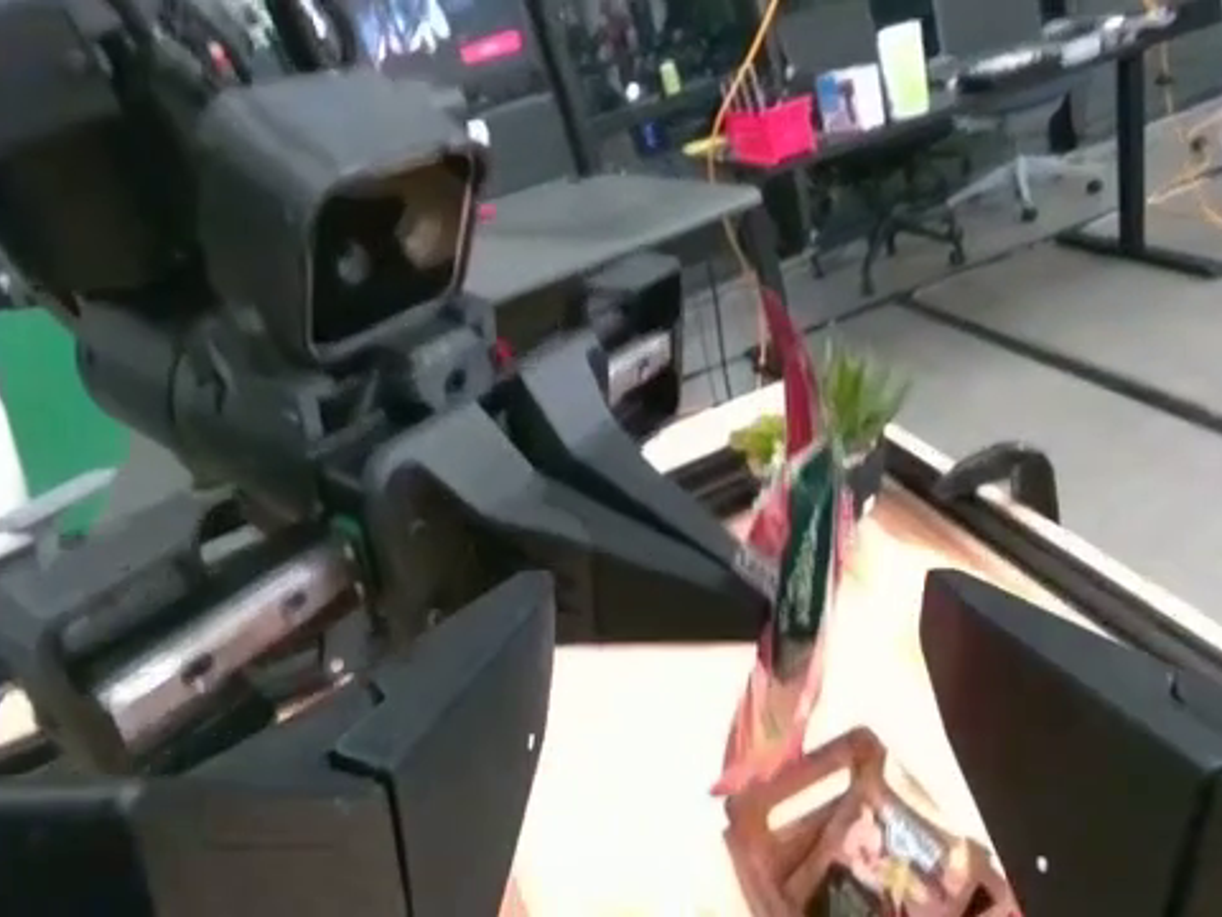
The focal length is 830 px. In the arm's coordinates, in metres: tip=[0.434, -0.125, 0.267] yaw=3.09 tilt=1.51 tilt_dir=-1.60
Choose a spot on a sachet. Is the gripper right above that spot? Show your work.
Sachet: pixel (793, 551)
Spot straight below the gripper: (774, 659)
Offset right in the picture ≈ 0.006 m
Offset up in the picture ≈ 0.006 m
Picture right, in the arm's axes = (cos(yaw), sin(yaw)) = (cos(3.09), sin(3.09)) = (-0.999, 0.052)
Picture up, in the arm's axes = (-sin(yaw), cos(yaw)) = (-0.052, -0.999)
Move = offset right * picture right + offset up * picture up = 0.006 * (-0.999, 0.052) + 0.006 * (-0.052, -0.999) = (-0.006, -0.006) m
Goal = tip + move = (0.434, -0.125) + (-0.006, -0.006) = (0.428, -0.131) m
Distance to move = sqrt((-0.006)^2 + (-0.006)^2) = 0.008 m
Lined up (within 0.02 m)? 0.008 < 0.02, so yes
